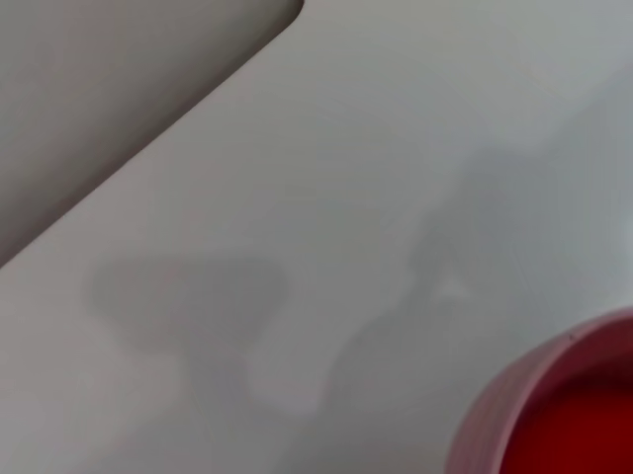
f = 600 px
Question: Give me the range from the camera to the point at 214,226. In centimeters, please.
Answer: 35.2 centimeters

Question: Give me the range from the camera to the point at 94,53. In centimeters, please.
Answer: 33.2 centimeters

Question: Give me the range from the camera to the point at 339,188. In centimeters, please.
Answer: 36.2 centimeters

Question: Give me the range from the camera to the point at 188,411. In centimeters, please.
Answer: 30.7 centimeters

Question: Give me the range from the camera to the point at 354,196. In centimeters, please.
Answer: 36.0 centimeters

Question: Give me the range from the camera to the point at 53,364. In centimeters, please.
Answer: 31.8 centimeters

